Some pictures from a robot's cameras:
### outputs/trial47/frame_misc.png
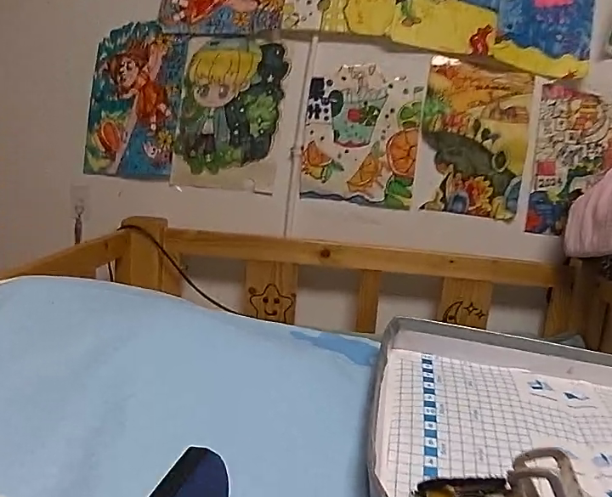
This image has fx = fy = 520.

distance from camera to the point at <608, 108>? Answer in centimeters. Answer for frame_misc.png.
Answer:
111.7 centimeters
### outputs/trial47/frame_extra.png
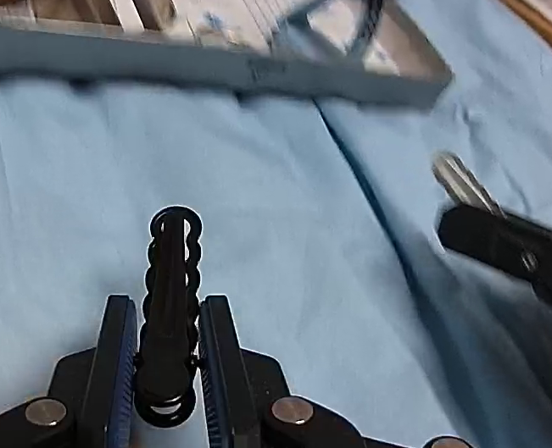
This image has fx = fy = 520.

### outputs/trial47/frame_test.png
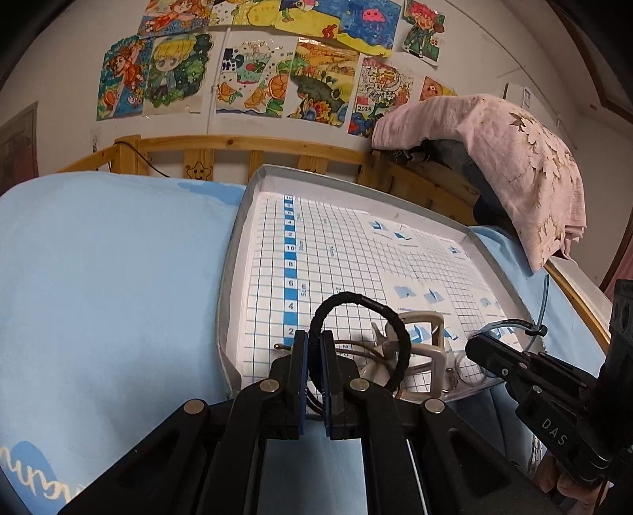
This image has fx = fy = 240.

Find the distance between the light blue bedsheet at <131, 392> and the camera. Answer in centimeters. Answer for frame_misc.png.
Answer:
33.2 centimeters
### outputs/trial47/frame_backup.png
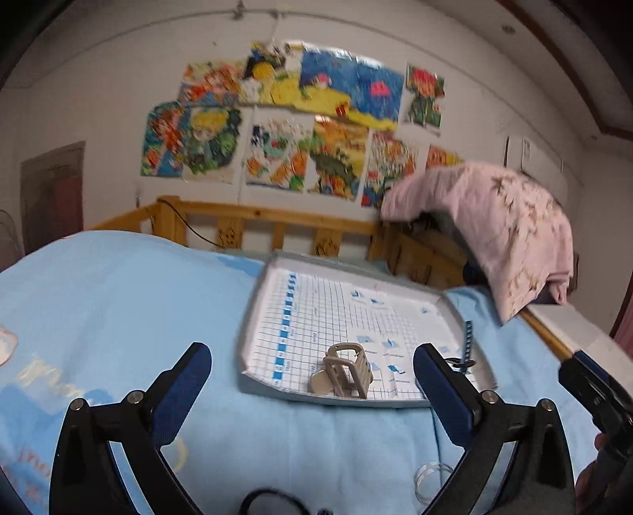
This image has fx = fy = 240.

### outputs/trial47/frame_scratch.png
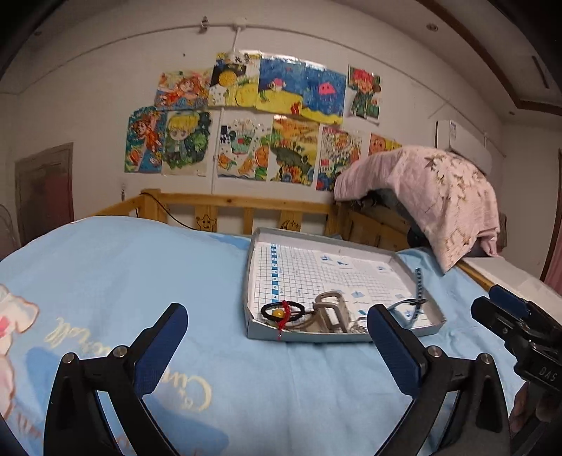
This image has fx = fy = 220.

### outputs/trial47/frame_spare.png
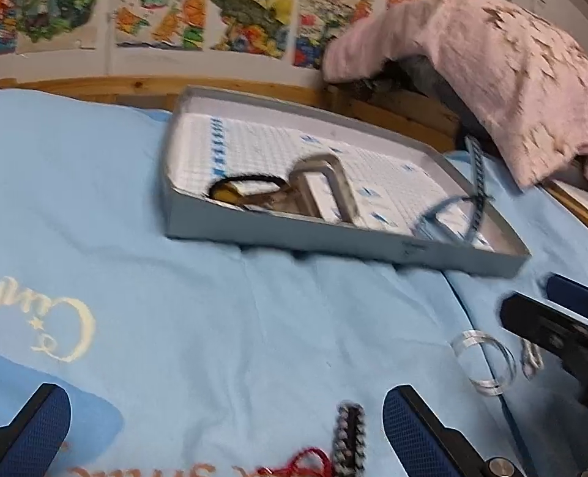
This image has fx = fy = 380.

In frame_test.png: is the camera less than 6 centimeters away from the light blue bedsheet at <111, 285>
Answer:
no
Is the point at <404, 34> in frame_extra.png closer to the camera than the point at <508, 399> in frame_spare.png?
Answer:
no
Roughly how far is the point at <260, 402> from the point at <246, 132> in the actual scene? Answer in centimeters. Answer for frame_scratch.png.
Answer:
112.2 centimeters
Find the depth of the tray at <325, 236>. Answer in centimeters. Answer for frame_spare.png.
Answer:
26.2 centimeters
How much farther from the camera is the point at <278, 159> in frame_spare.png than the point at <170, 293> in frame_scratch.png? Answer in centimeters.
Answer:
11.2 centimeters
